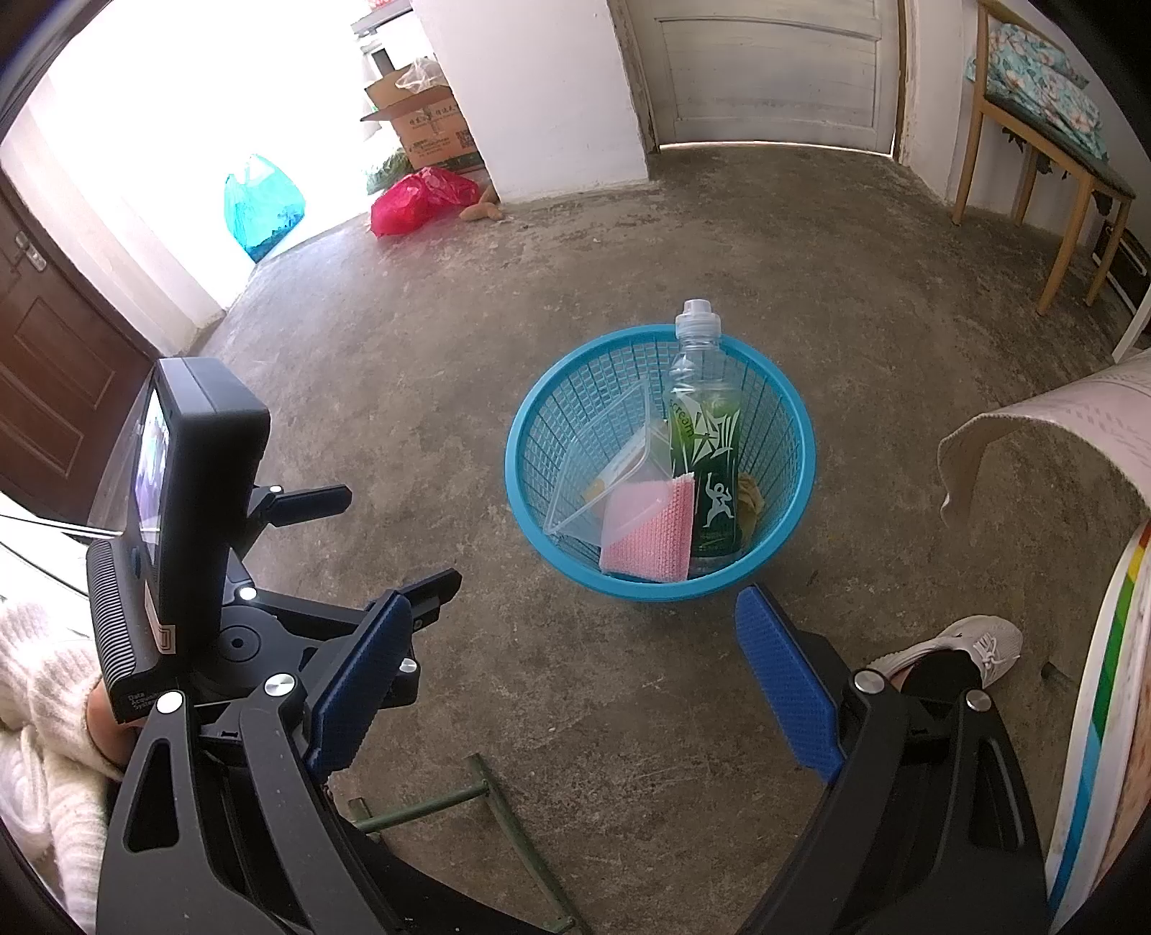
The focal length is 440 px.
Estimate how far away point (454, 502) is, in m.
0.627
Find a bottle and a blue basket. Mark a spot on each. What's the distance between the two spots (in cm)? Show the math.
Bottle: pixel (705, 400), depth ~ 34.0 cm
Blue basket: pixel (777, 439), depth ~ 36.3 cm
Gap in the image plane ~ 8.1 cm
Depth gap = 36.3 - 34.0 = 2.3 cm
Straight-line distance = sqrt(gap in the image plane**2 + depth gap**2) = sqrt(8.1**2 + 2.3**2) = 8.4 cm
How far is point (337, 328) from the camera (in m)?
0.949
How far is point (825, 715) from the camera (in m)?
0.069
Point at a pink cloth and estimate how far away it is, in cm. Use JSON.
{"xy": [657, 550], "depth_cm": 32.8}
